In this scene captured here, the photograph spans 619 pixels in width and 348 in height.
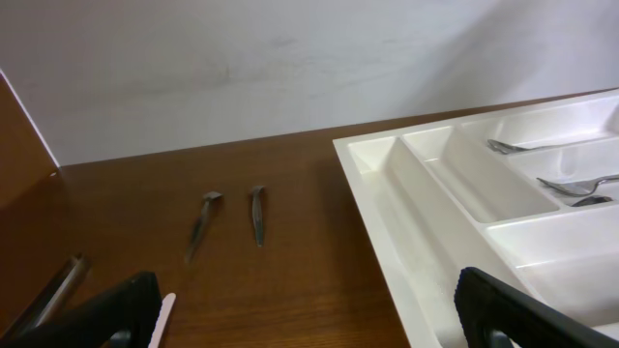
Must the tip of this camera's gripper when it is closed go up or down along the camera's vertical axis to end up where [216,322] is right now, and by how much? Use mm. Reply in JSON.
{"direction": "down", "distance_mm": 100}

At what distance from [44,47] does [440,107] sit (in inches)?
29.00

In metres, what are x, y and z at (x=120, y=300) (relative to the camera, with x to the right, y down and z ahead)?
(-0.047, 0.031, 0.076)

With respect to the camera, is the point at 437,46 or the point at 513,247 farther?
the point at 437,46

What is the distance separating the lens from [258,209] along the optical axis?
0.420 metres

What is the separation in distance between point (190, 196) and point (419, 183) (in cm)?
33.2

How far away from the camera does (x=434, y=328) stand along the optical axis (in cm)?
25.6

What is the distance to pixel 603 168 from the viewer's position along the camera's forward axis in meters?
0.373

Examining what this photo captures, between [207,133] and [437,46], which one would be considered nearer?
[437,46]

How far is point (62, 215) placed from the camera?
487 millimetres

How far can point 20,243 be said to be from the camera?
1.434 ft

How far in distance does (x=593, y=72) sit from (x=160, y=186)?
81.3 cm

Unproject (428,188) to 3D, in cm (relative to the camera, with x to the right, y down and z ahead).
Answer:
(13.6, 1.6, 36.2)

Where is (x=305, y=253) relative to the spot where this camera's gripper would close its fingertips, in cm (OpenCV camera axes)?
(-0.6, 5.2, 24.6)

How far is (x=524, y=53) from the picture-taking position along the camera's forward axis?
0.566 meters

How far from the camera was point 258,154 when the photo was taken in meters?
0.572

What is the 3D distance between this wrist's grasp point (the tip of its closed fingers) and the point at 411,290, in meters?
0.159

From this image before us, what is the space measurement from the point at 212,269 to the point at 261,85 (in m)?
0.367

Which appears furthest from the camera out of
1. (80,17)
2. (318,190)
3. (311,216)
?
(80,17)

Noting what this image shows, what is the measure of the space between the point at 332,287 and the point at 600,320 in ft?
0.685

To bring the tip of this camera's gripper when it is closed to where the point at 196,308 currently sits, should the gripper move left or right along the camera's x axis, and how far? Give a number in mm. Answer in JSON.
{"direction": "left", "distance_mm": 109}

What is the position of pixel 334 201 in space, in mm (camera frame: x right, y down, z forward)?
(30, 35, 416)

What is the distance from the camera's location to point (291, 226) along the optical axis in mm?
383

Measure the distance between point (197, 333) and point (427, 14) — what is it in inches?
22.55

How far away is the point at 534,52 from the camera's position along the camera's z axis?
0.565 meters

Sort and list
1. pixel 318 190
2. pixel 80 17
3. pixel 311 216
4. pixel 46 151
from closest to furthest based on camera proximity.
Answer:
1. pixel 311 216
2. pixel 318 190
3. pixel 80 17
4. pixel 46 151
